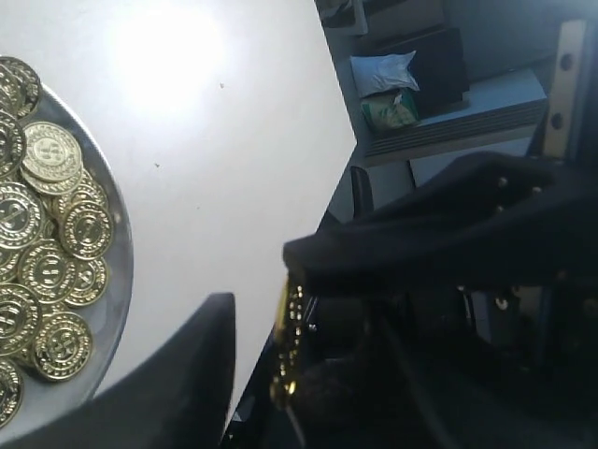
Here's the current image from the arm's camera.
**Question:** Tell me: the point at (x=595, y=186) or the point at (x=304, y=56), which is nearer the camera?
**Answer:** point at (x=595, y=186)

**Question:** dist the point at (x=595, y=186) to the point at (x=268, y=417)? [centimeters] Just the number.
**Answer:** 39.0

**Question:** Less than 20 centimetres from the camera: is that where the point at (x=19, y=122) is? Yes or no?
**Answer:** no

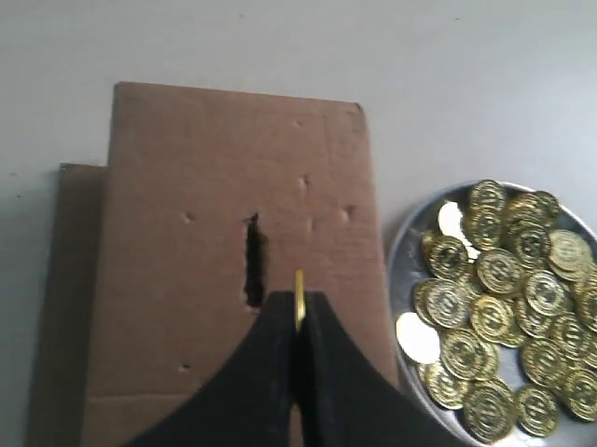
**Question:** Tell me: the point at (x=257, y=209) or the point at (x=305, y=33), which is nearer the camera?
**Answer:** point at (x=257, y=209)

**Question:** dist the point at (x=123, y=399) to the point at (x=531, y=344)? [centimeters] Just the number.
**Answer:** 28.3

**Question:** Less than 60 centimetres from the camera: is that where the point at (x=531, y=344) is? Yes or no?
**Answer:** yes

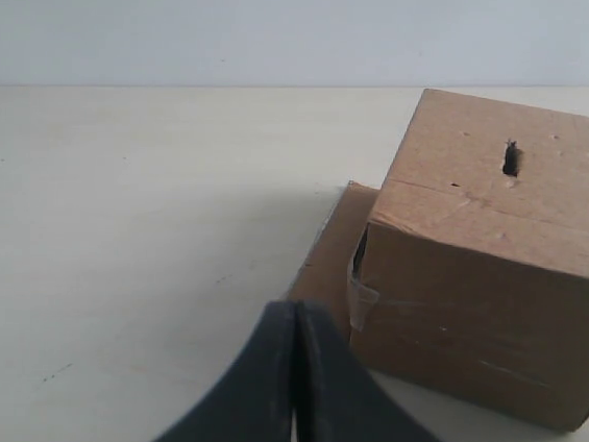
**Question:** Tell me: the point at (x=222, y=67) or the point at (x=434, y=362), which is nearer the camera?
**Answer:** point at (x=434, y=362)

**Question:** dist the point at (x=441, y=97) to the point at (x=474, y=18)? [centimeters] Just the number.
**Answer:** 31.2

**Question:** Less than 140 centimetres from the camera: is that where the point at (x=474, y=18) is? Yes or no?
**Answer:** yes

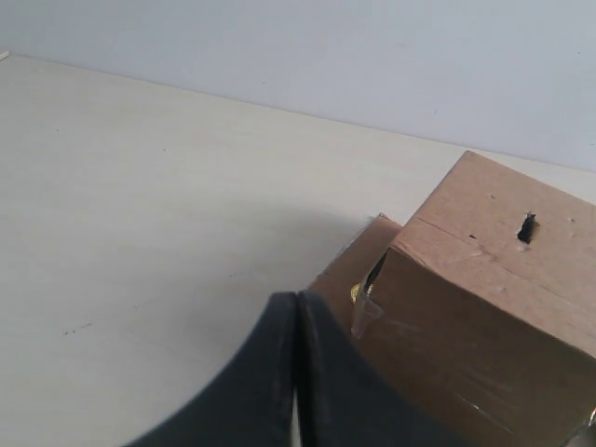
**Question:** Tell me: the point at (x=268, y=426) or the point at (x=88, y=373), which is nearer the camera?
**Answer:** point at (x=268, y=426)

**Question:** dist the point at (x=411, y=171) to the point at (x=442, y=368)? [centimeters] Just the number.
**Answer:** 35.5

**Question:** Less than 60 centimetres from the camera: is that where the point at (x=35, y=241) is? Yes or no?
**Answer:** yes

